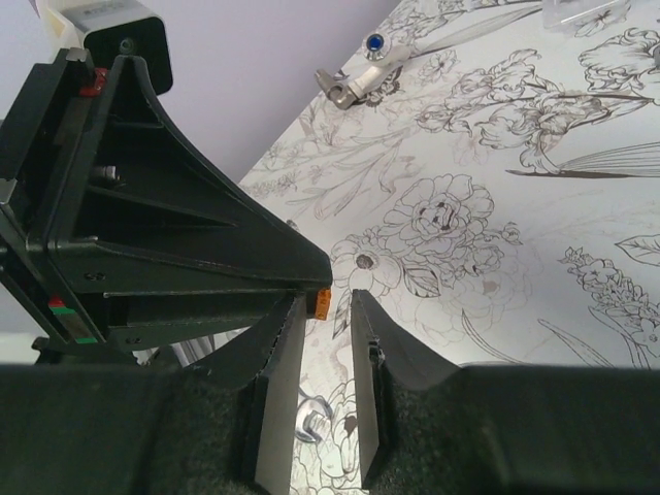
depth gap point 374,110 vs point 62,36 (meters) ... 0.36
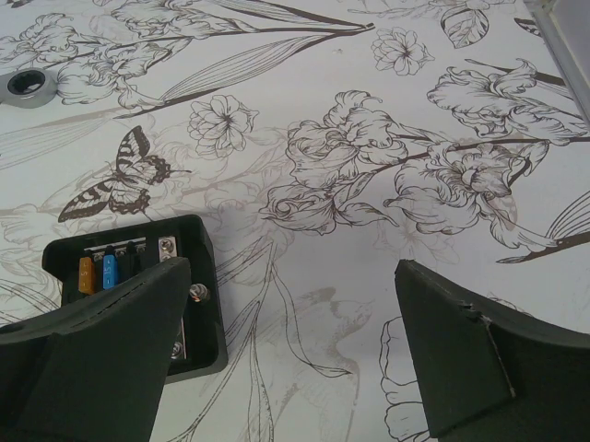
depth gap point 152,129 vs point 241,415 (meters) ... 0.09
